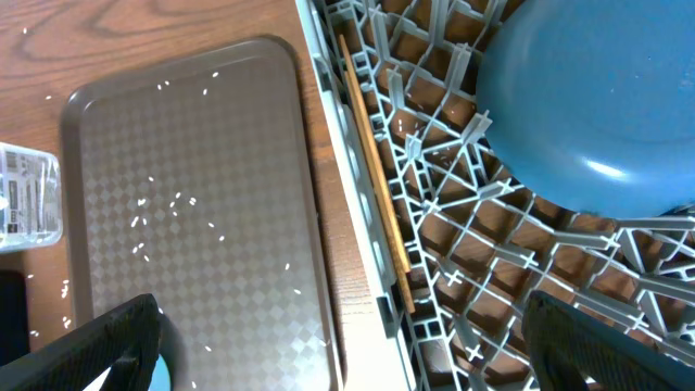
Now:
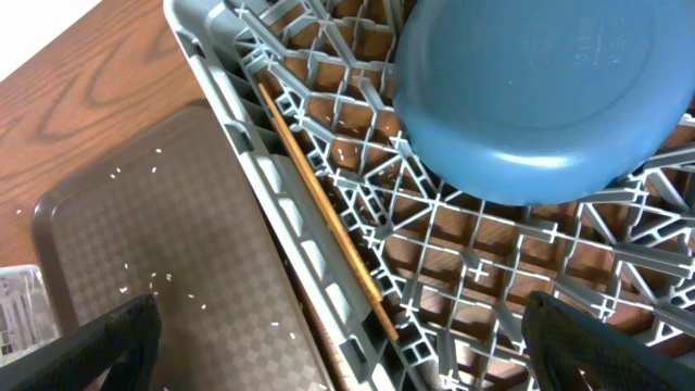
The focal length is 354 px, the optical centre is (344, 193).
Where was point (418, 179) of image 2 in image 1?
[473, 167]
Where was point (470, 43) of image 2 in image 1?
[580, 46]
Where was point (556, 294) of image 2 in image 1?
[576, 305]
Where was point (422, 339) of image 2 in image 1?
[437, 318]
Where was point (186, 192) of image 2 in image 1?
[233, 122]
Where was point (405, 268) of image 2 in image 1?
[434, 249]
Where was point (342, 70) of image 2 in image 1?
[424, 45]
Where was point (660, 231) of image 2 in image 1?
[688, 272]
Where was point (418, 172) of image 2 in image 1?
[474, 160]
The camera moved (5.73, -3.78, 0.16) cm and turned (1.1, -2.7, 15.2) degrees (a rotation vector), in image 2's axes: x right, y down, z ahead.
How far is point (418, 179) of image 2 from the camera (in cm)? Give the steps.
Match in image 1: (473, 167)
Lens distortion: small
Corrected for the turn = (473, 167) rotated by (-1.1, 2.7, -15.2) degrees = (481, 138)
Shift in x = 481 - 418 = 63 px
Pixels from centre = 481 - 344 = 137 px
Depth = (focal length · move right - pixels from centre · move ahead) / shift = (354 · 5.73 - 137 · 0.16) / 63 = (2028.42 - 21.92) / 63 = 2006.5 / 63 = 31.8 cm
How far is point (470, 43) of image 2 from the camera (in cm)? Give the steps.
Match in image 1: (580, 46)
Lens distortion: small
Corrected for the turn = (580, 46) rotated by (-1.1, 2.7, -15.2) degrees = (555, -10)
Shift in x = 555 - 470 = 85 px
Pixels from centre = 555 - 344 = 211 px
Depth = (focal length · move right - pixels from centre · move ahead) / shift = (354 · 5.73 - 211 · 0.16) / 85 = (2028.42 - 33.76) / 85 = 1994.66 / 85 = 23.5 cm
